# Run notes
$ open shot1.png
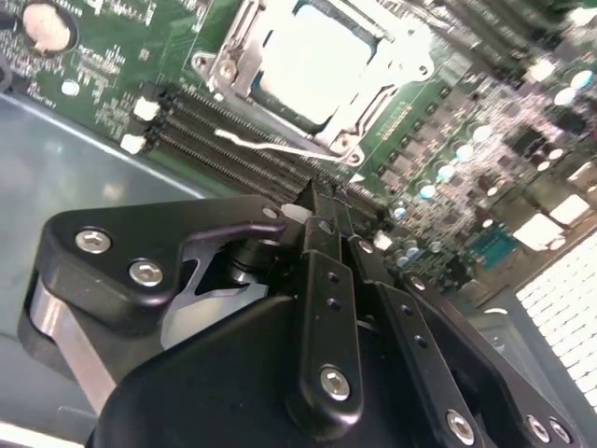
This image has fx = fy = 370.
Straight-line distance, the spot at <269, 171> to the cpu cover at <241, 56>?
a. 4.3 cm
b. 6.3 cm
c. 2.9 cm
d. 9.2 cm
b
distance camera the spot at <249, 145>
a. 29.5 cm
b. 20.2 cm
b
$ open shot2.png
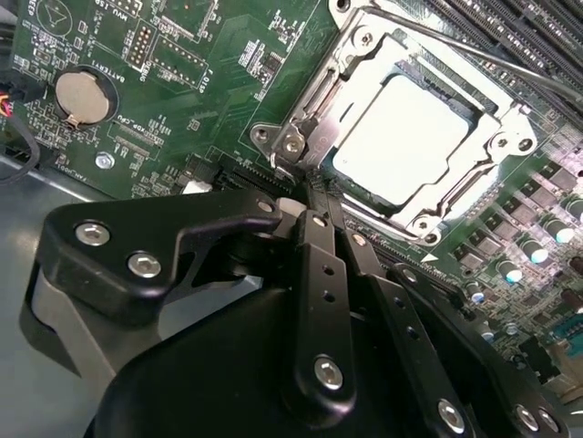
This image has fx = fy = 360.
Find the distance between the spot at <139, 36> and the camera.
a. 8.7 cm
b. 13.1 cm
b
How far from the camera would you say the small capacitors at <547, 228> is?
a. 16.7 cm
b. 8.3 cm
a
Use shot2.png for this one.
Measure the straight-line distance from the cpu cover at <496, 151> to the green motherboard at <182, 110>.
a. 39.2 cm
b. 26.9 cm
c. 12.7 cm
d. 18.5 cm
c
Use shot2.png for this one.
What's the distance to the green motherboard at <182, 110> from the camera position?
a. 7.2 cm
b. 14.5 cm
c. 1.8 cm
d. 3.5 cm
b
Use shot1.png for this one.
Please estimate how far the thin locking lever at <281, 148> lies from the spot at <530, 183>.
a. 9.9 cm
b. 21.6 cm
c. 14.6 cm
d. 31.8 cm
c
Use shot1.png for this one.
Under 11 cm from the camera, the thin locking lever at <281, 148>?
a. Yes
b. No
b
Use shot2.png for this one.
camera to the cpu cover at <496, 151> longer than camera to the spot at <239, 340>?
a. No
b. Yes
b
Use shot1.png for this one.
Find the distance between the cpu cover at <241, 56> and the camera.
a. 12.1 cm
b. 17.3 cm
b
